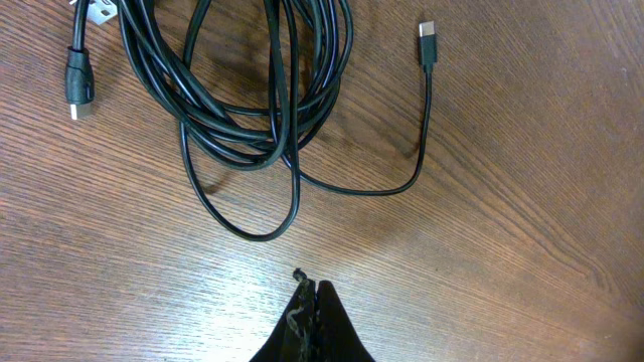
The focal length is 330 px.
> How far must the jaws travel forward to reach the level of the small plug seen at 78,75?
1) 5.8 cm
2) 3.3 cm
1
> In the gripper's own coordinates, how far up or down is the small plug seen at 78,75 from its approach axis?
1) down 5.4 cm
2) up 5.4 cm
2
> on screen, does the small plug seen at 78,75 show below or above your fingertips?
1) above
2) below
1
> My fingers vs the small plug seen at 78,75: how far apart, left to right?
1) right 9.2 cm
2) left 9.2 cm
2
